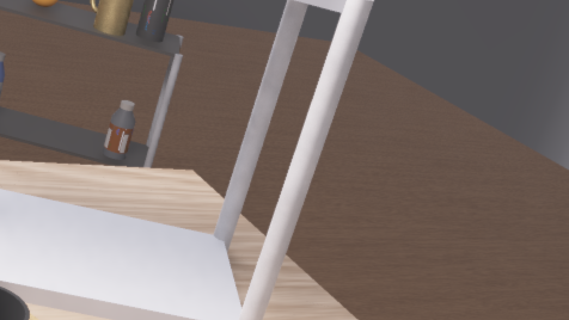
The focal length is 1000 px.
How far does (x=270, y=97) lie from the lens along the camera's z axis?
974mm

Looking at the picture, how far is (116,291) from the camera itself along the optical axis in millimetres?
852

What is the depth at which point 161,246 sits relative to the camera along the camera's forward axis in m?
0.965

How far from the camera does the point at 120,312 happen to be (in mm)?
837

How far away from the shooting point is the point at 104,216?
98.7 cm

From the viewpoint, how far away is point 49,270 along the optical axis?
33.44 inches
